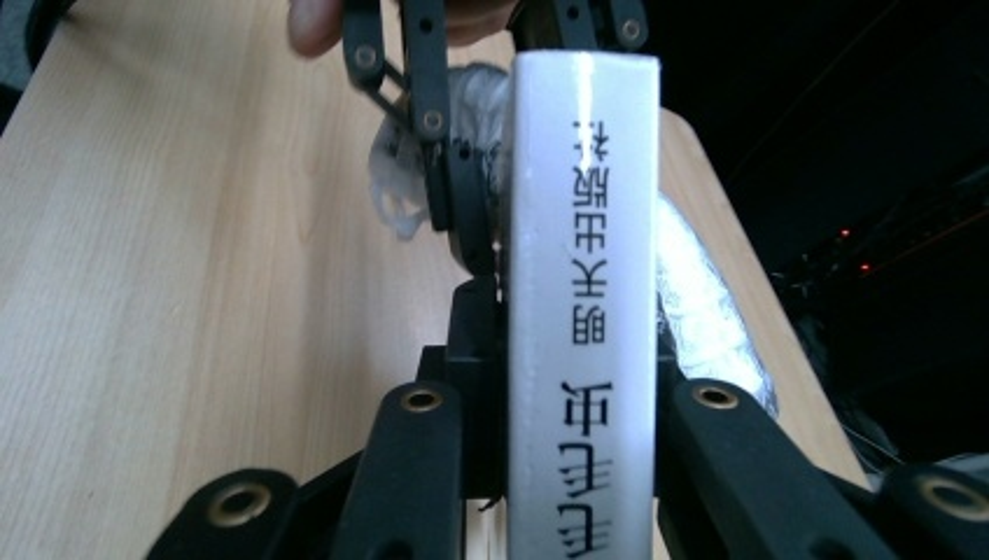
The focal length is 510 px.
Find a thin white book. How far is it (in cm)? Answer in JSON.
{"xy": [581, 145], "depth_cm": 6.3}
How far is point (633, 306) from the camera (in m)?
0.064
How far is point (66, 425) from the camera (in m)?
0.174
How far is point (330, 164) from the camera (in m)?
0.299
